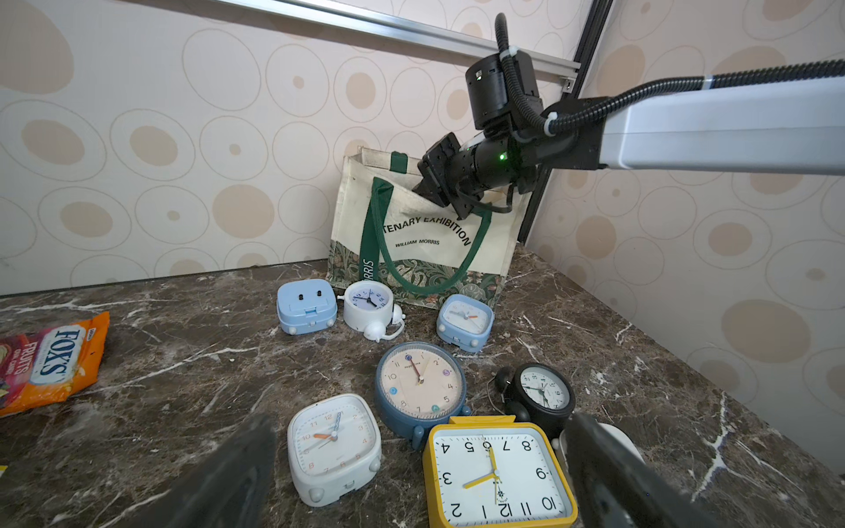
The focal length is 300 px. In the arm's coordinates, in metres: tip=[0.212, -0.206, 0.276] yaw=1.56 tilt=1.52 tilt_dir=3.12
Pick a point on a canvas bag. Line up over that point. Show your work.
Canvas bag: at (424, 238)
Where the gripper would land: below the picture
Gap right in the picture ≈ 0.031 m
Gap up in the picture ≈ 0.398 m
Picture right, in the arm's axes = (cos(yaw), sin(yaw)) = (cos(1.56), sin(1.56)) = (0.011, 1.000)
Picture up, in the arm's axes = (-sin(yaw), cos(yaw)) = (-1.000, 0.011)
Move = gap right · picture right + gap up · picture up = 0.031 · (0.011, 1.000) + 0.398 · (-1.000, 0.011) = (-0.398, 0.035) m
Goal = tip + move = (0.212, -0.206) + (-0.398, 0.035) = (-0.186, -0.171) m
Distance to move = √((-0.398)² + 0.035²) = 0.400 m
Lined up before moving (within 0.02 m)? 0.400 ≥ 0.02, so no
